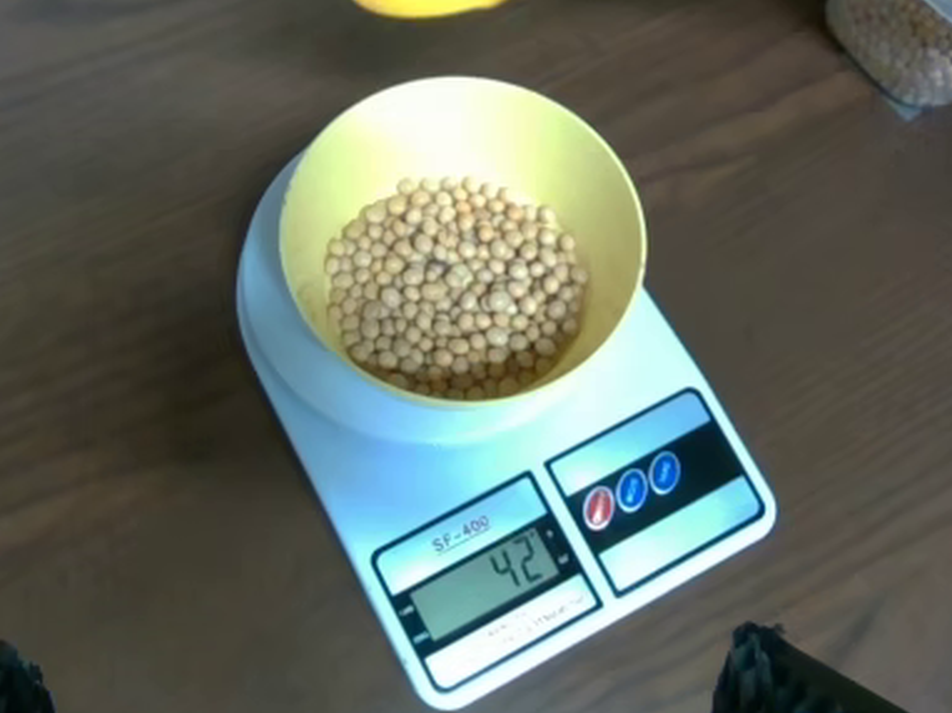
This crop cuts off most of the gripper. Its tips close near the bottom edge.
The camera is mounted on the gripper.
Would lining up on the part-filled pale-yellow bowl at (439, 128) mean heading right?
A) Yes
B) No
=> A) Yes
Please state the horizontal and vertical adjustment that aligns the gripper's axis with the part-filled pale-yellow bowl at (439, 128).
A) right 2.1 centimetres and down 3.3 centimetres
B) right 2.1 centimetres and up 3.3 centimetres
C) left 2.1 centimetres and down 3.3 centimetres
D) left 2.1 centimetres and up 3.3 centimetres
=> B) right 2.1 centimetres and up 3.3 centimetres
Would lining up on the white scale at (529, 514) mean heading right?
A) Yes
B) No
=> A) Yes
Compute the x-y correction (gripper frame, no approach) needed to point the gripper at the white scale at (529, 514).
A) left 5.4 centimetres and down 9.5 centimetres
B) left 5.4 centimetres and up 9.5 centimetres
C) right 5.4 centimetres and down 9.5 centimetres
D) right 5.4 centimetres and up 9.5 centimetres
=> C) right 5.4 centimetres and down 9.5 centimetres
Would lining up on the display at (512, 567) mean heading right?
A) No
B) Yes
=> B) Yes
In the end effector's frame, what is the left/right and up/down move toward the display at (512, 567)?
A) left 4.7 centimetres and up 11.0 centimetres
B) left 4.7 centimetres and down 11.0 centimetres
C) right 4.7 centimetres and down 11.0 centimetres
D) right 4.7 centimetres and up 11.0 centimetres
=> C) right 4.7 centimetres and down 11.0 centimetres
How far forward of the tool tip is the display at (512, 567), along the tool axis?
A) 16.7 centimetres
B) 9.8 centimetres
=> A) 16.7 centimetres
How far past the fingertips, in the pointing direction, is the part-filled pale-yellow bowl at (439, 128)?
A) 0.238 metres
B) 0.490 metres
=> A) 0.238 metres
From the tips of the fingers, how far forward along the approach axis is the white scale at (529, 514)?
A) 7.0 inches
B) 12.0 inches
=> A) 7.0 inches
